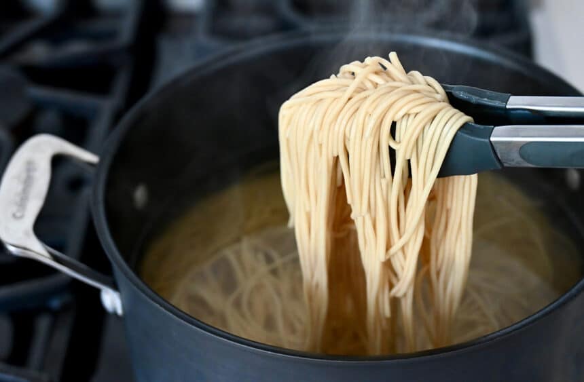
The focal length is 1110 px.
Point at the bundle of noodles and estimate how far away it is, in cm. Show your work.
Pixel: (377, 205)
Edge pixels: (362, 62), (391, 351)
Apparent span = √((391 − 362)² + (351 − 62)²) = 290 px
Actual span ≈ 13.5 cm
Distance = focal length × actual span / apparent span = 1110 × 13.5 / 290 = 51.7 cm
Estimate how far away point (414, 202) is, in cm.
50.0
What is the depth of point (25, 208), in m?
0.522
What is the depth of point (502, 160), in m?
0.466
